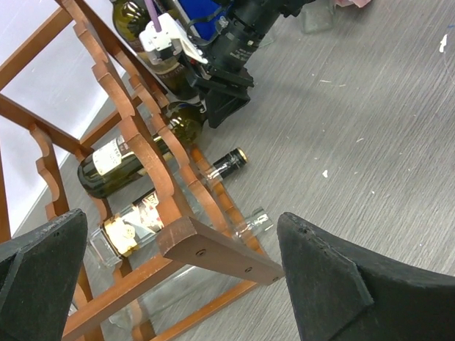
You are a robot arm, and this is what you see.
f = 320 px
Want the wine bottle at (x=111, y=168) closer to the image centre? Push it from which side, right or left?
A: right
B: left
B
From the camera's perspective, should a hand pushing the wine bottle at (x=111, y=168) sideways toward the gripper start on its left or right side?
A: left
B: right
A
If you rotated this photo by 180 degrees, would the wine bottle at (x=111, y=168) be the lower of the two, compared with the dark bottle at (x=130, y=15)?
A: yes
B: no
B
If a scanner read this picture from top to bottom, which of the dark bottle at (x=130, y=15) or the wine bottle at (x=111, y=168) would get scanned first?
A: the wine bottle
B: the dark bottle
B
